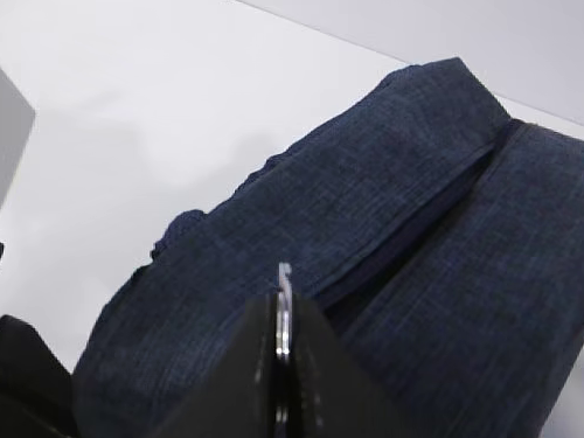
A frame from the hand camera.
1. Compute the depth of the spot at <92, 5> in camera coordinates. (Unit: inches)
around 24.5 in
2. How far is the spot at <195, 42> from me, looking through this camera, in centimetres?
around 57.6 cm
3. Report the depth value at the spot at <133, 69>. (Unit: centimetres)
around 55.1 cm
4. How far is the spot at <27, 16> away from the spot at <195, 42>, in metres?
around 0.189 m
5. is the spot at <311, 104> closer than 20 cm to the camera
nope
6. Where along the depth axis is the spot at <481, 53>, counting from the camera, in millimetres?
around 495 mm
